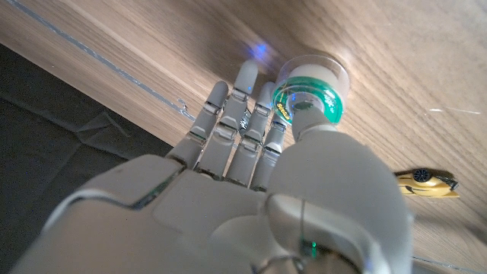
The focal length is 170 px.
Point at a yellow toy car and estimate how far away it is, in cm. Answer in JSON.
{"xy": [426, 183], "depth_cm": 16.3}
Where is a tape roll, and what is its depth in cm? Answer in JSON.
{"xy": [313, 90], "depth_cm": 10.7}
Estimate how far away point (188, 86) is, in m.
0.223
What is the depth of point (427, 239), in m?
0.300
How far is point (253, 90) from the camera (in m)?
0.176
